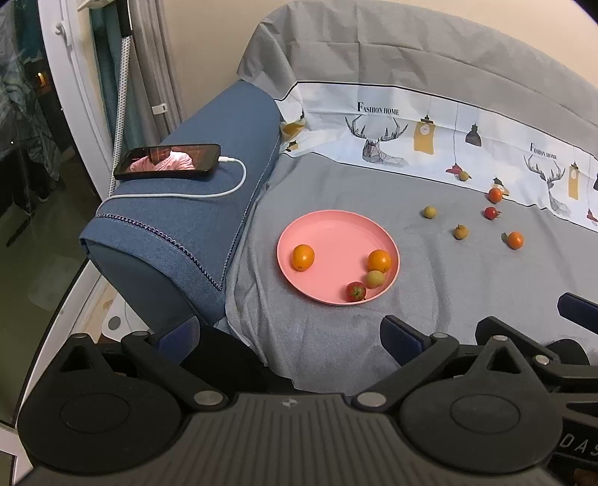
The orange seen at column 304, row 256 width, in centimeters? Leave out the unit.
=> 3.6
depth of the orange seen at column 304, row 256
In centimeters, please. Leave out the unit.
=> 43.0
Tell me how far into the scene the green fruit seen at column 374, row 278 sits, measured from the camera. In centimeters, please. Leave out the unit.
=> 40.9
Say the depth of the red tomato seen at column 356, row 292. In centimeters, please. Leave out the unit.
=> 38.7
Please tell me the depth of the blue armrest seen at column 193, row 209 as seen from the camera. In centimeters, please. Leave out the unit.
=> 34.1
